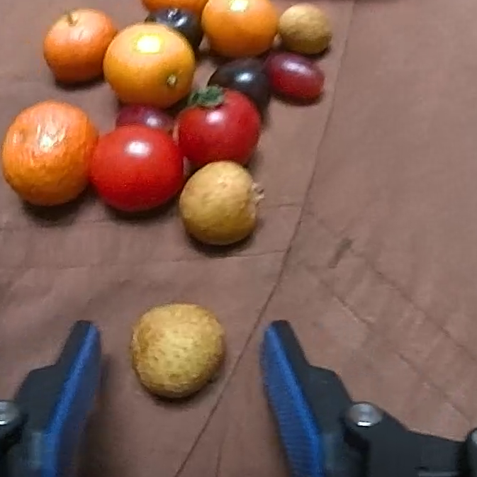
<question>If the robot picked up the small brown round fruit at column 178, row 339, which way would it have to carry it in the image to reach the orange at column 49, row 141, down or up?
A) down
B) up</question>
<answer>B) up</answer>
<question>So if the red tomato at column 135, row 163 were to go to where the small brown round fruit at column 178, row 339 is, what's that move in the camera's left/right, up/down and forward/back?
A) 0.6 inches to the right, then 2.1 inches up, then 1.2 inches back
B) 0.6 inches to the right, then 2.1 inches down, then 1.2 inches back</question>
<answer>B) 0.6 inches to the right, then 2.1 inches down, then 1.2 inches back</answer>
<question>Which horizontal direction does the red tomato at column 135, row 163 take toward the orange at column 49, row 141 in this image, right or left?
A) left
B) right</question>
<answer>A) left</answer>
<question>Is the red tomato at column 135, row 163 narrow enough to fit in the gripper, which opens to 0.6 inches?
A) Yes
B) No</question>
<answer>B) No</answer>
<question>Hey, quick question: would the small brown round fruit at column 178, row 339 be too wide for the gripper if the fingers open to 0.5 inches?
A) No
B) Yes</question>
<answer>B) Yes</answer>
